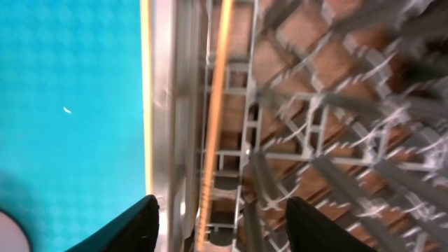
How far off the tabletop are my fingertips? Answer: The tips are 108 millimeters up.
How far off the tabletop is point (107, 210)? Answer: Its height is 0 millimeters.
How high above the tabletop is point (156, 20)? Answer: Its height is 95 millimeters.
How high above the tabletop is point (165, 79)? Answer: It's 95 millimeters up.
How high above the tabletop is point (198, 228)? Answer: Its height is 18 millimeters.
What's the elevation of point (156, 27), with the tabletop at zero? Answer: Its height is 95 millimeters.
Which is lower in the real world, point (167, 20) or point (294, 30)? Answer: Point (294, 30) is lower.
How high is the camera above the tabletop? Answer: The camera is at 194 millimeters.
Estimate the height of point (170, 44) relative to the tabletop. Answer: Its height is 95 millimeters.
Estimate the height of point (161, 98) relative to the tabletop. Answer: Its height is 95 millimeters.
